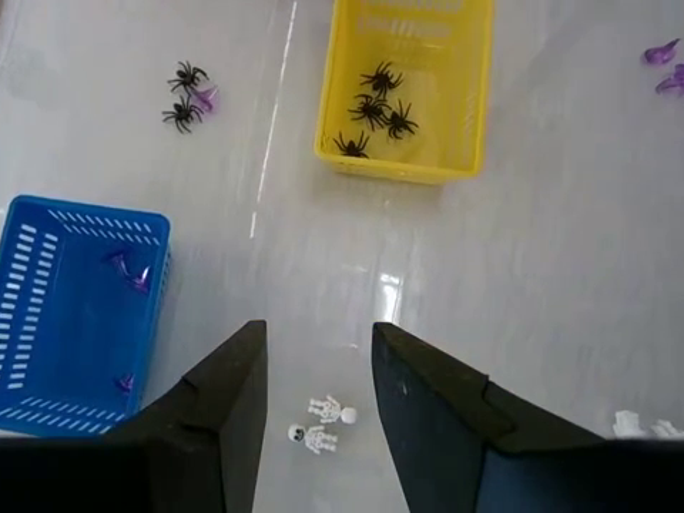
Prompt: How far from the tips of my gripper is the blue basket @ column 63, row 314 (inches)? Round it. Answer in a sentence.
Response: The fingertips are 12 inches from the blue basket @ column 63, row 314.

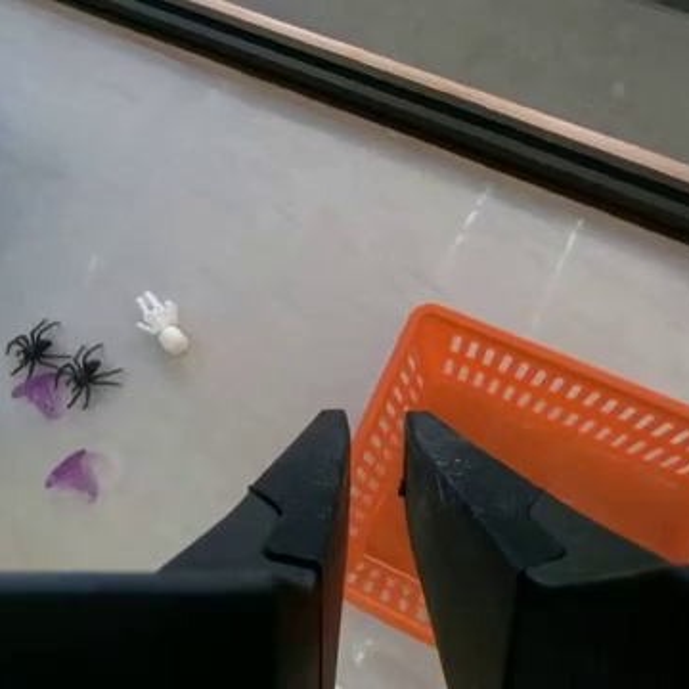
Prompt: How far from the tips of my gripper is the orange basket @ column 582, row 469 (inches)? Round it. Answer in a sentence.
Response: The fingertips are 8 inches from the orange basket @ column 582, row 469.

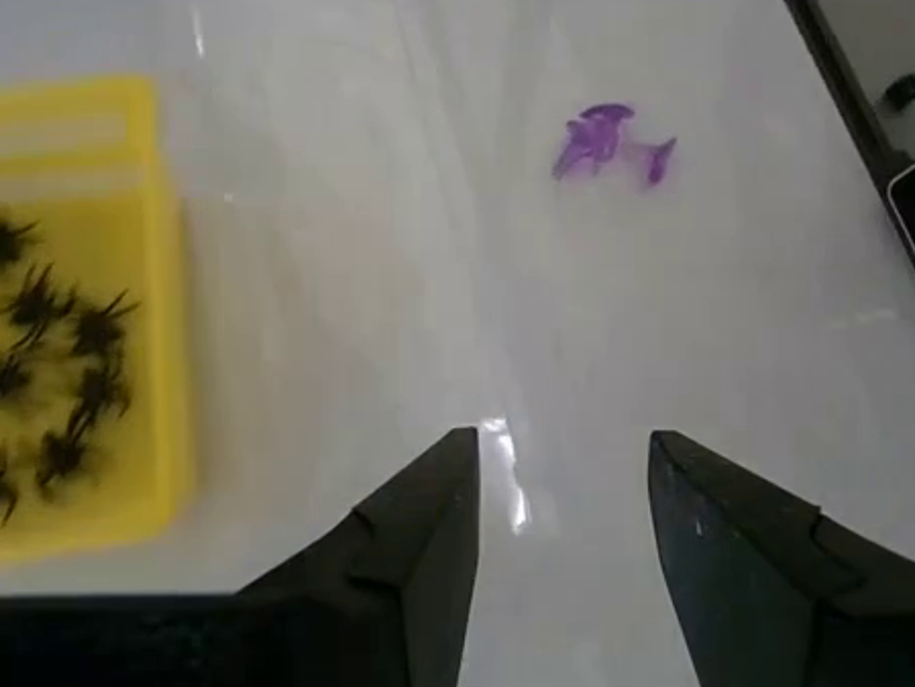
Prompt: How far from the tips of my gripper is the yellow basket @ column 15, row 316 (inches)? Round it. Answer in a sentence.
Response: The fingertips are 9 inches from the yellow basket @ column 15, row 316.

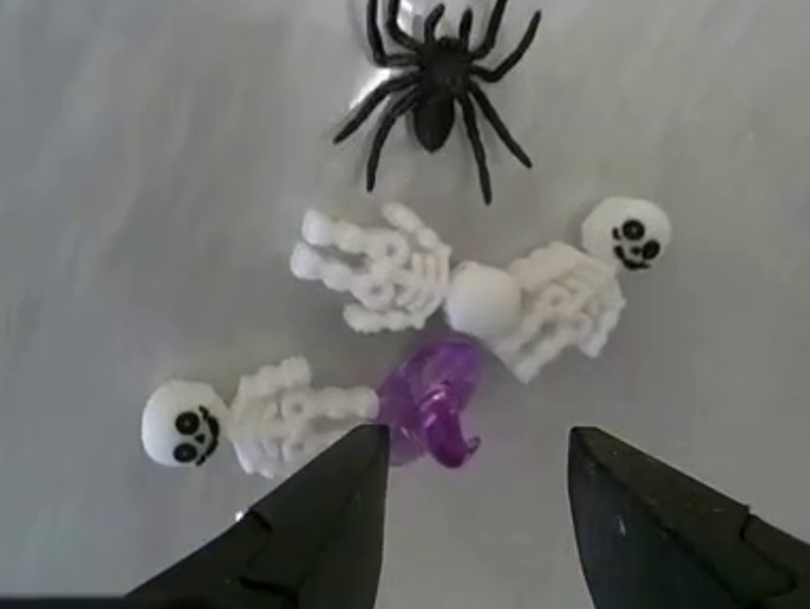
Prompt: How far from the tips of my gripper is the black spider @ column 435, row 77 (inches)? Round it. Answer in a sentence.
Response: The fingertips are 2 inches from the black spider @ column 435, row 77.

